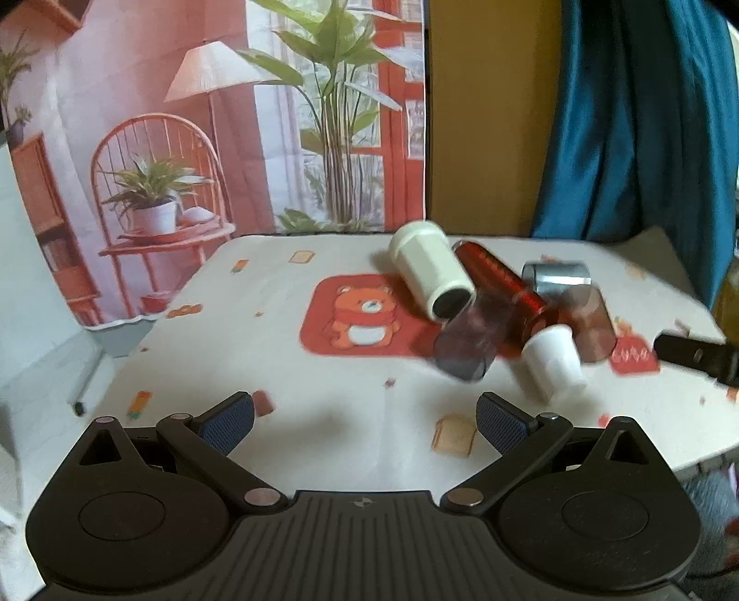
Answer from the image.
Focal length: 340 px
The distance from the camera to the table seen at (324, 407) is 34.9 cm.
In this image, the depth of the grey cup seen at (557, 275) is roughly 41.6 cm.
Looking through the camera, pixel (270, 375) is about 38.6 cm away.
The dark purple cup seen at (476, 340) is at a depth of 33.2 cm.
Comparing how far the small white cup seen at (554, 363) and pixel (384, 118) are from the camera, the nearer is the small white cup seen at (554, 363).
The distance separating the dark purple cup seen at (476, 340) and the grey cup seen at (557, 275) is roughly 19.0 cm.
